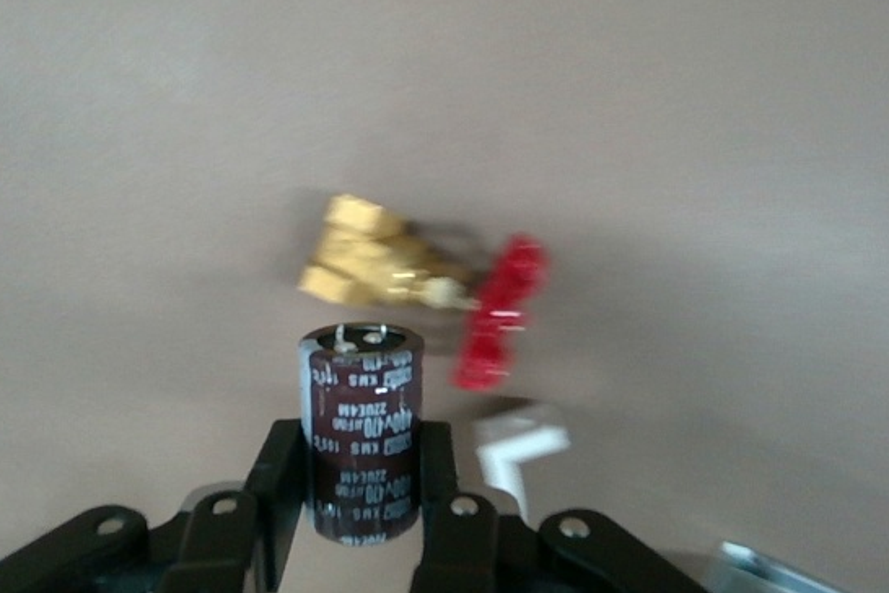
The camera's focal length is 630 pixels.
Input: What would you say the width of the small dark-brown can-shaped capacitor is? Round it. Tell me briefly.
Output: Somewhere near 3 centimeters.
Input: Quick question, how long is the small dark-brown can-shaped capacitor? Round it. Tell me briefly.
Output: 5 centimeters, roughly.
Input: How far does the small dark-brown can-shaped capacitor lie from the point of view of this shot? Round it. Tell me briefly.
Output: 14 centimeters or so.
